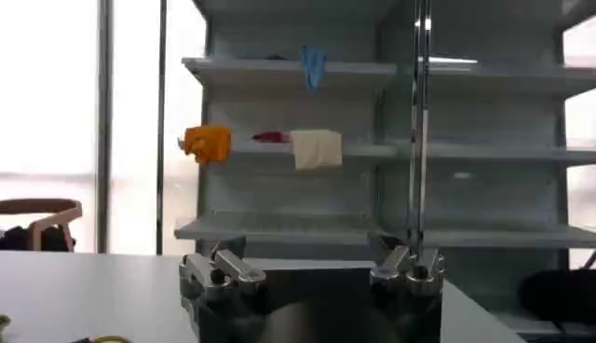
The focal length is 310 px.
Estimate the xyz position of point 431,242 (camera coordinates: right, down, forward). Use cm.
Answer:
(51.4, 25.8, 121.6)

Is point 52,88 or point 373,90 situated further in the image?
point 52,88

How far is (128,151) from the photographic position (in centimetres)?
185.8

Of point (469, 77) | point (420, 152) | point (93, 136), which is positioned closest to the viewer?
point (420, 152)

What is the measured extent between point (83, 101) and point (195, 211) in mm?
988

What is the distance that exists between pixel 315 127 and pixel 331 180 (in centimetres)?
29.2

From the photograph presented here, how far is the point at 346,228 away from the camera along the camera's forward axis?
134.5 cm

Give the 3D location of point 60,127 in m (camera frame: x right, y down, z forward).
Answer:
(-1.494, -0.311, 1.894)

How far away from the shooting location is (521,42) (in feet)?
5.124

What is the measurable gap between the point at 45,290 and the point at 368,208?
4.414ft

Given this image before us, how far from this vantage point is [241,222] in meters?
1.405

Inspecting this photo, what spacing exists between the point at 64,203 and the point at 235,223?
1.163m

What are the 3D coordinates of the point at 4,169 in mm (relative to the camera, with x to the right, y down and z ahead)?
(-1861, -52, 1912)

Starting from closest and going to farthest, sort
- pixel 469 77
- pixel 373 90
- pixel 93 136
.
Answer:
pixel 469 77 → pixel 373 90 → pixel 93 136

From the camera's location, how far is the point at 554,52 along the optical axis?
1.571 m

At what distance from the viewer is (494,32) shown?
154.5 cm

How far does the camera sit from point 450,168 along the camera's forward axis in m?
1.568

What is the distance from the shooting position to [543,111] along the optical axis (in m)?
1.600

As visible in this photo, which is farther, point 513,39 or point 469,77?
point 513,39

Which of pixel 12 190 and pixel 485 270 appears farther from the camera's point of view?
pixel 12 190

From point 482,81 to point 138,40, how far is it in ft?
6.224

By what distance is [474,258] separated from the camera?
1.576 m

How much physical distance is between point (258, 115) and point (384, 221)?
33.00 inches
